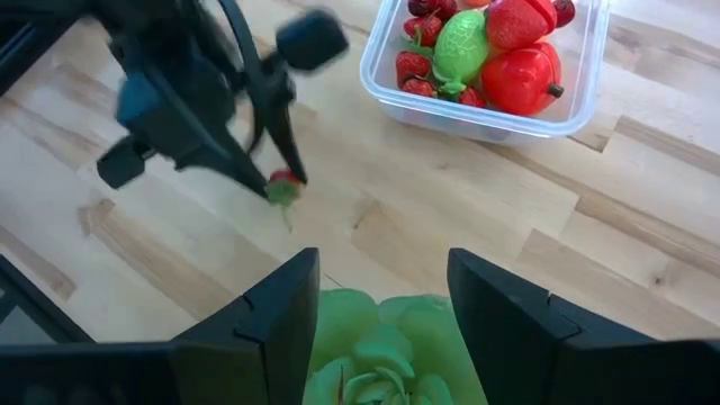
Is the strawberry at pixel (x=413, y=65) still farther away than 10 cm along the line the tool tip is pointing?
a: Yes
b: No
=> a
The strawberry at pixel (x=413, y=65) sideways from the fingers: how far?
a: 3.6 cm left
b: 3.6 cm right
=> b
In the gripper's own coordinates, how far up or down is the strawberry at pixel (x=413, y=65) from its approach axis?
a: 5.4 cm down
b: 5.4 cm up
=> b
